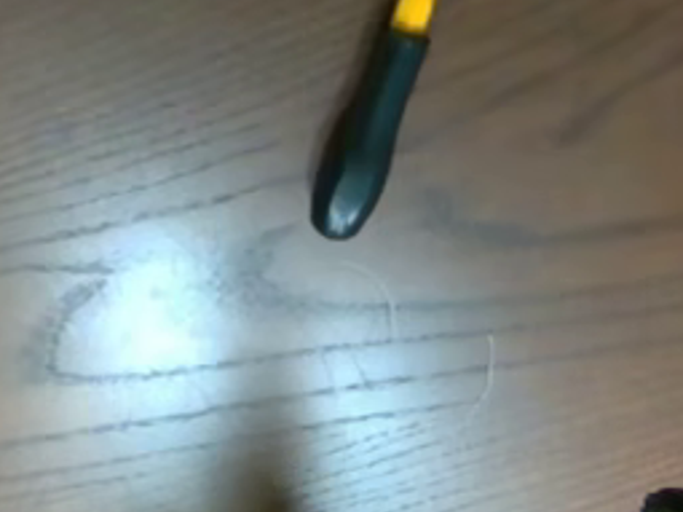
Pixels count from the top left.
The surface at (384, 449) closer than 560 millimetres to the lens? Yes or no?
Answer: yes
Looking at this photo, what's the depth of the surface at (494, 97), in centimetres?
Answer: 30.9 centimetres.
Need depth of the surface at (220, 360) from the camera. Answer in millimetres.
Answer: Depth: 349 millimetres.
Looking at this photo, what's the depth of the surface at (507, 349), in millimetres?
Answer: About 352 millimetres.
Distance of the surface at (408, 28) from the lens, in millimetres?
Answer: 285 millimetres, roughly.
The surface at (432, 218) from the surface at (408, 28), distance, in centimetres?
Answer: Best guess: 7.4 centimetres.
